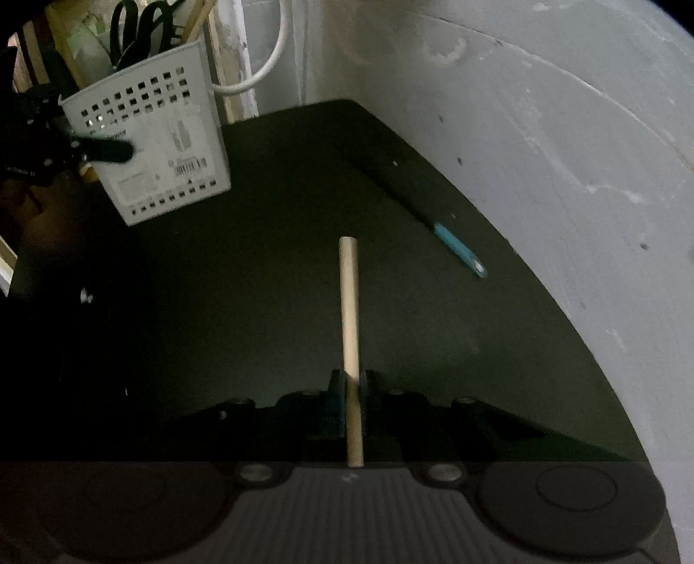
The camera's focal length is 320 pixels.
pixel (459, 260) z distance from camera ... 208 millimetres
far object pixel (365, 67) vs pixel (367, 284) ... pixel (365, 67)
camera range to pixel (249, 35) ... 415 millimetres
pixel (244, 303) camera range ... 188 millimetres
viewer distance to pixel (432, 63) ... 235 millimetres
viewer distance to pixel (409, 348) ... 174 millimetres
